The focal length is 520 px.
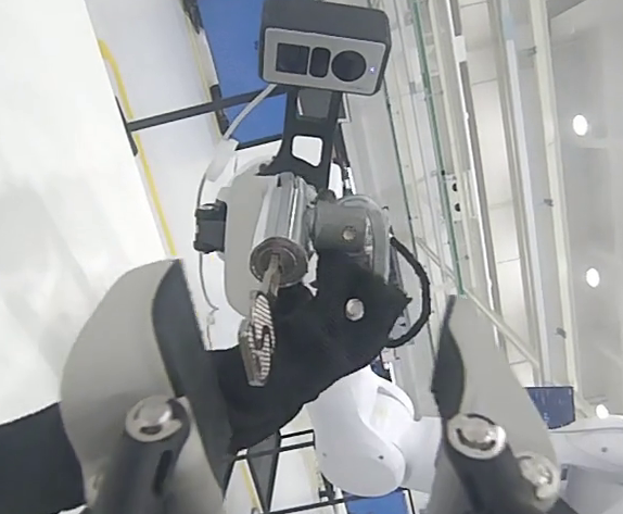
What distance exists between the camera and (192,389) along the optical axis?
104 millimetres

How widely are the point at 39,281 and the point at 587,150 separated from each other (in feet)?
18.260

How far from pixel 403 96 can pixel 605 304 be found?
2.992 m

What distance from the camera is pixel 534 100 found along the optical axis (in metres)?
5.138

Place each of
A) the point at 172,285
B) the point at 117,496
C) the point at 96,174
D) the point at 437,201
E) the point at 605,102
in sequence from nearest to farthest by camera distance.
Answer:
the point at 117,496 < the point at 172,285 < the point at 96,174 < the point at 605,102 < the point at 437,201

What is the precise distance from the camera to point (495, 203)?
560.9cm

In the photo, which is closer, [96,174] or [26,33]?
[26,33]

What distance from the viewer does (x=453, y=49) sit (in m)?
5.286

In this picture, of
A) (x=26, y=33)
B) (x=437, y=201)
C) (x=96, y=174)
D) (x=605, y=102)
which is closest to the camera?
(x=26, y=33)

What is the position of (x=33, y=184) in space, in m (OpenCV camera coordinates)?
(-0.239, -0.062, 0.452)

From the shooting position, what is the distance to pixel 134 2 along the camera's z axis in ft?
10.697

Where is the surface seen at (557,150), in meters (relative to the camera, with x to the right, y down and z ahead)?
(2.462, -1.065, 5.195)

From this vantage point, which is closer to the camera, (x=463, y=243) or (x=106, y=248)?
(x=106, y=248)

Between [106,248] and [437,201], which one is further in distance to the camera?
[437,201]

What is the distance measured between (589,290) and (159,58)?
458.5 centimetres

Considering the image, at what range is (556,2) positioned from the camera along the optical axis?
16.420 feet

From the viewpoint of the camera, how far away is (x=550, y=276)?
5.334m

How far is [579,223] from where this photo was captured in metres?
5.242

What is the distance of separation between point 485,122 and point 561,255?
1.581m

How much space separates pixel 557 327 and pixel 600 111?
7.165ft

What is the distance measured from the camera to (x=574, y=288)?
5.335 metres

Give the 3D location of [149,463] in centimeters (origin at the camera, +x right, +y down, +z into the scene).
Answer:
(-2.5, 3.2, 7.8)
